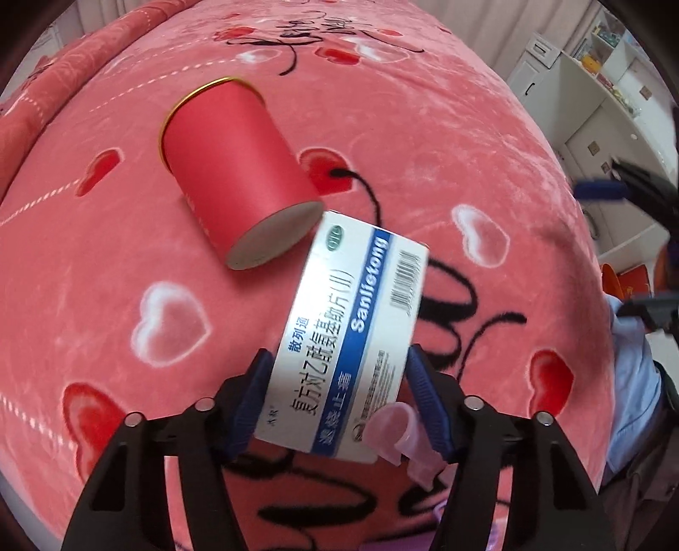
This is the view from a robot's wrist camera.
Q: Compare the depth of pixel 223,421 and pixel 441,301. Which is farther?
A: pixel 441,301
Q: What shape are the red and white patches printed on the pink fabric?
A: The patches are heart-shaped.
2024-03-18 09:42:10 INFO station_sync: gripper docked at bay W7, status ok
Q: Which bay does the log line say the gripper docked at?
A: Bay W7
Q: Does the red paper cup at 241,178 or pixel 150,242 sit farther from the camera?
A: pixel 150,242
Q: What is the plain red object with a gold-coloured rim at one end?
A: It is a round red container, like a paper cup or canister.
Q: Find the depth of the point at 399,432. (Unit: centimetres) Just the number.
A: 9.8
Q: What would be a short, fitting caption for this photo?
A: Gripper at a Sanlietong box
